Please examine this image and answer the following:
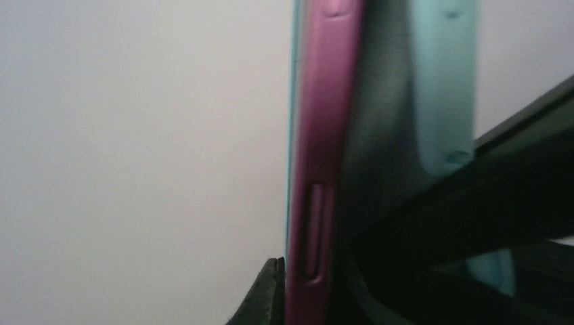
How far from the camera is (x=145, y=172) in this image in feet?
0.96

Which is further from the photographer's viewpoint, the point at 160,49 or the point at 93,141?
the point at 93,141

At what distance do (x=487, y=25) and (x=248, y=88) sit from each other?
22.6 cm

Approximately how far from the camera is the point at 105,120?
274 millimetres

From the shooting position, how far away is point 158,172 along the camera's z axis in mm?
292

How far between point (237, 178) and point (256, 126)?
2.24 inches

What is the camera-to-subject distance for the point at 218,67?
26.5 cm

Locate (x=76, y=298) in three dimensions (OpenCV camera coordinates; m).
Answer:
(-0.244, 0.158, 0.334)

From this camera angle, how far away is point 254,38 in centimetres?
26.0

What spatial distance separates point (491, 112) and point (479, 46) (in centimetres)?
6.5

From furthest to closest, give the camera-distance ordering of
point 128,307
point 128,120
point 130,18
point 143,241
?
point 128,307
point 143,241
point 128,120
point 130,18

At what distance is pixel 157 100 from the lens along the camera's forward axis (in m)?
0.27

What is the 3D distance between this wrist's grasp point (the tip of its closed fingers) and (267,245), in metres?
0.24

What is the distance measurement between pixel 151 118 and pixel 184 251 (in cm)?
14.8

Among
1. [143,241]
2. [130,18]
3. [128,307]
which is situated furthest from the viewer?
[128,307]

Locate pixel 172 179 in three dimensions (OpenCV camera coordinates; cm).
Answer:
(-11.7, 1.7, 29.5)

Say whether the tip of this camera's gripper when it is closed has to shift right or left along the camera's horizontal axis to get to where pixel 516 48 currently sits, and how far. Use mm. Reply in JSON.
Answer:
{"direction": "right", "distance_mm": 211}

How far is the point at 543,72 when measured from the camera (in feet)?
0.91

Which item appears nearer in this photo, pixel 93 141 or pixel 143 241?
pixel 93 141

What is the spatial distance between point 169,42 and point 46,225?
233 mm

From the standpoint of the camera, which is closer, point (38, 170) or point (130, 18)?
point (130, 18)

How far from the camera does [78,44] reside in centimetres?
25.2

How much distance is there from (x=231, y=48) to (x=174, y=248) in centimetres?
21.8

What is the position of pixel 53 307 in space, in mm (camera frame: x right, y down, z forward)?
(-271, 169, 336)

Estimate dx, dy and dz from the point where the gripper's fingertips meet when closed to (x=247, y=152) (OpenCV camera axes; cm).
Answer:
(-4.2, -4.4, 19.6)

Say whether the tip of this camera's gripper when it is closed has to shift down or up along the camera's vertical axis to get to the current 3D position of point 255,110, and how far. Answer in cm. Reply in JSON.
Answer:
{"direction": "up", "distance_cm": 8.3}

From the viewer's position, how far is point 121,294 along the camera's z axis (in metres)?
0.34
